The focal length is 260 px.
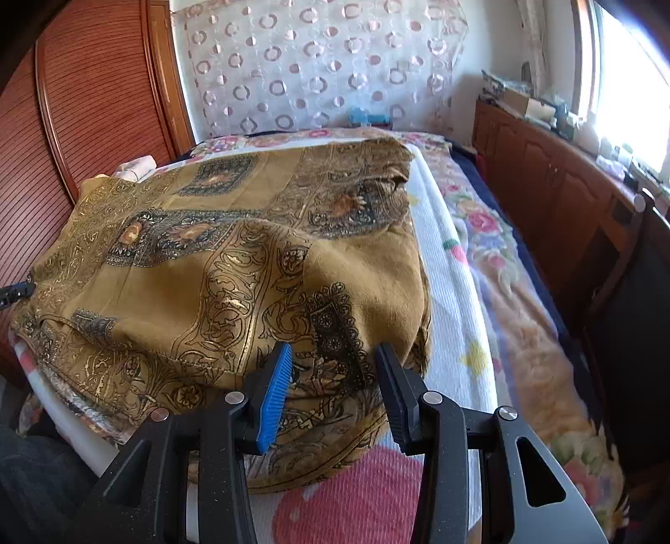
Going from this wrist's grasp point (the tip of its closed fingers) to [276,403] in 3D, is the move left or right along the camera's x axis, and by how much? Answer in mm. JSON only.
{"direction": "left", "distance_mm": 21}

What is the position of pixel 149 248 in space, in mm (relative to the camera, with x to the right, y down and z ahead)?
(-157, -33, 181)

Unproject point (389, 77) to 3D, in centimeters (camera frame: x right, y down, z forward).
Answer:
(40.4, -149.3, 137.1)

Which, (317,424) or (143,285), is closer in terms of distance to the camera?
(317,424)

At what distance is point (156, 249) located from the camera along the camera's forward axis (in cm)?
17.7

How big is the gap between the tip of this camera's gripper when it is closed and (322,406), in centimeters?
2.9

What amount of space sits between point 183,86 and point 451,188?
2.211 metres

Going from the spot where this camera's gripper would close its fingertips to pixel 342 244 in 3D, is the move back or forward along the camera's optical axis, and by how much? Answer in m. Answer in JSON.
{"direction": "forward", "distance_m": 0.023}

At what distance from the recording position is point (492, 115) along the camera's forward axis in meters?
1.194

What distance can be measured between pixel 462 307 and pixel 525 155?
1.440 meters

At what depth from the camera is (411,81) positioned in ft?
4.444

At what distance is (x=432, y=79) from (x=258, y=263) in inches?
78.57

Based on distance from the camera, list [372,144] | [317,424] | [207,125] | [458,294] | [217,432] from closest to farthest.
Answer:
[217,432] → [317,424] → [458,294] → [372,144] → [207,125]

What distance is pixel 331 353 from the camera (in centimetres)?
11.4

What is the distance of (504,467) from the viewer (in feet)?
0.150

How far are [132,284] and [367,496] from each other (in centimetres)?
21.0

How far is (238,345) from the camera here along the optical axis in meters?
0.119

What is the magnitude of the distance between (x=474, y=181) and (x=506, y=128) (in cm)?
81.5

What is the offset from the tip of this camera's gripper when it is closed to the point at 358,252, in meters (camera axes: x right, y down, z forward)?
(0.013, -0.056, 0.017)

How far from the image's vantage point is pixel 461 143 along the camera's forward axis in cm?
163.2

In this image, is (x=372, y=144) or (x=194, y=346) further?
(x=372, y=144)

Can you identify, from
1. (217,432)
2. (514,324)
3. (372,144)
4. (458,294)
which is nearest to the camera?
(217,432)

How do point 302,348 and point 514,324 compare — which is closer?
point 302,348

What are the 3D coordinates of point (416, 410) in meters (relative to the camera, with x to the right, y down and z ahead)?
(0.026, 0.038, 0.071)

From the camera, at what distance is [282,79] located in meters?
1.447

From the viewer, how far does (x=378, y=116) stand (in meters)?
1.548

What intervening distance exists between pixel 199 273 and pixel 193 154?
1.372m
